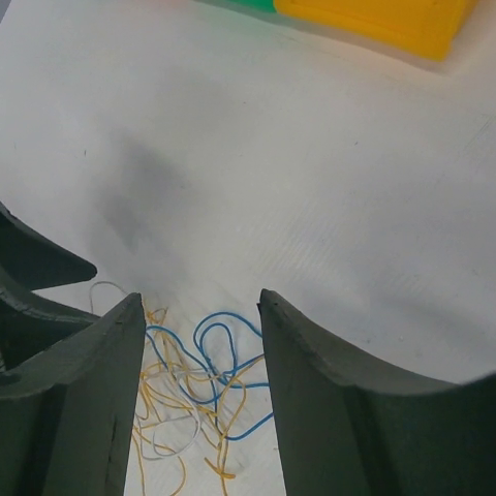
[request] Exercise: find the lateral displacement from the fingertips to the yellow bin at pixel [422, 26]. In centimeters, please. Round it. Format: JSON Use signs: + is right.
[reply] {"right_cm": 12}
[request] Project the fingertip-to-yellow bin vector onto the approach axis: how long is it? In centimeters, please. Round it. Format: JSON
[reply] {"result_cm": 15}
